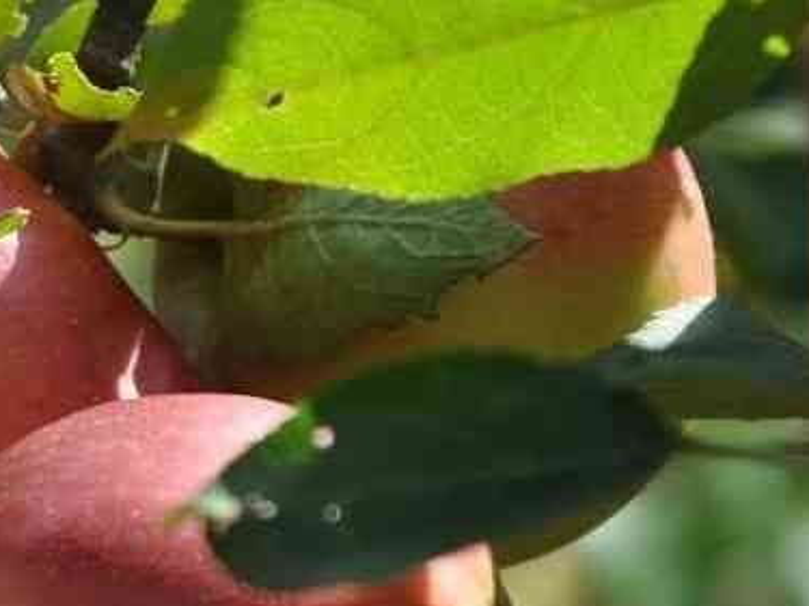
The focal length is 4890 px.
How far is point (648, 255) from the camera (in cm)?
58.5
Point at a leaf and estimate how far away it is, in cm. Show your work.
Pixel: (430, 469)
Opposite edges: (188, 512), (659, 417)
Size in the image = sqrt((659 - 188)^2 + (512 - 417)^2) = 480 px
True size: about 4.5 cm
Distance from the camera = focal length * true size / size in the image = 4890 * 4.5 / 480 = 45.8 cm
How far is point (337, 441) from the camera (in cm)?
46.3
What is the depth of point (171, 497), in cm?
50.4
